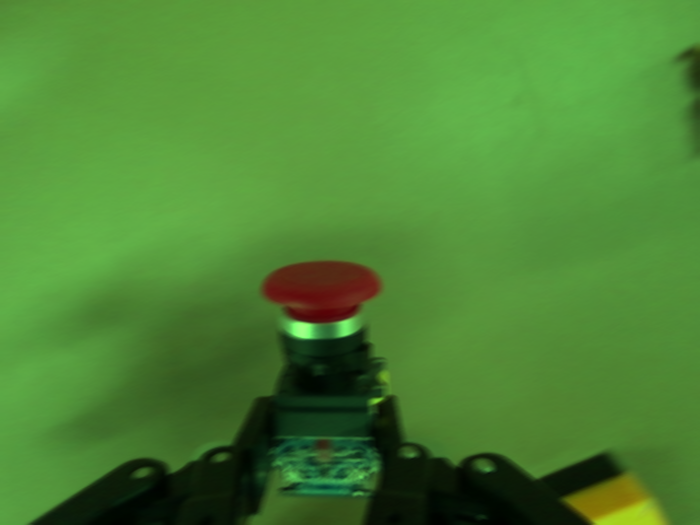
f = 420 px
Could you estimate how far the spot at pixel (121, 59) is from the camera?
0.360 metres.

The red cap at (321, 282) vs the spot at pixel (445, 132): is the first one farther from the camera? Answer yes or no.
No.

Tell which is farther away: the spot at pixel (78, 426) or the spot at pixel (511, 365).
The spot at pixel (78, 426).

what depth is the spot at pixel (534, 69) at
0.327 metres.

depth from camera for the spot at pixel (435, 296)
0.369 metres.

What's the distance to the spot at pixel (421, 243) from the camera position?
0.362 metres.

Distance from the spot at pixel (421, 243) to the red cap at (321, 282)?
0.231 metres.

